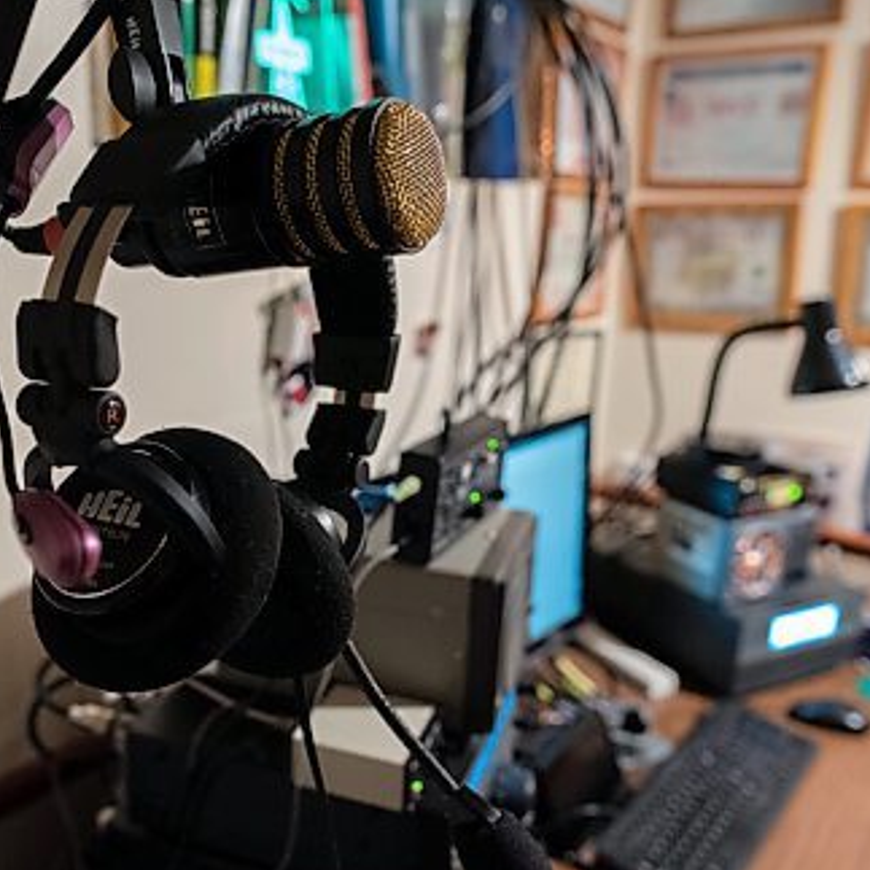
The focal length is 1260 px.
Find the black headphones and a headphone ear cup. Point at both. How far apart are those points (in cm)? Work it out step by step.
Black headphones: pixel (192, 494), depth ≈ 49.5 cm
Headphone ear cup: pixel (187, 591), depth ≈ 48.9 cm
Gap in the image plane ≈ 3.7 cm
Depth gap = 49.5 - 48.9 = 0.6 cm
Straight-line distance = √(gap in the image plane² + depth gap²) = √(3.7² + 0.6²) = 3.7 cm
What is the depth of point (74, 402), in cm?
47.2
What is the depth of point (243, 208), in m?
0.499
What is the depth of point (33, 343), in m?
0.473
